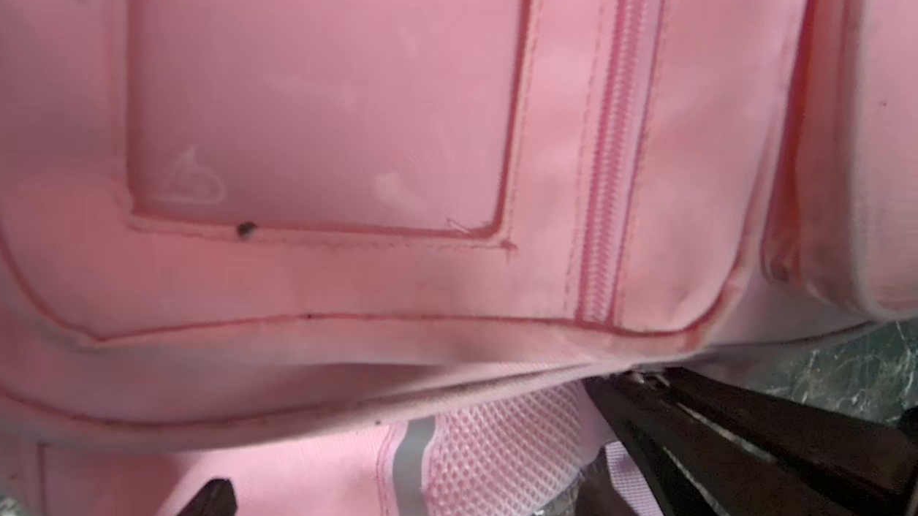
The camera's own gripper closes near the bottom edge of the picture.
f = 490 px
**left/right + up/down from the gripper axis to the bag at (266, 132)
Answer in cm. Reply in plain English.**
The alignment correction needed for the bag at (266, 132) in the gripper's frame is 2 cm left and 6 cm up.

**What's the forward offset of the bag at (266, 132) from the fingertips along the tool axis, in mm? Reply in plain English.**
Moving straight along its axis, the tool tip reaches the level of the bag at (266, 132) after 24 mm.

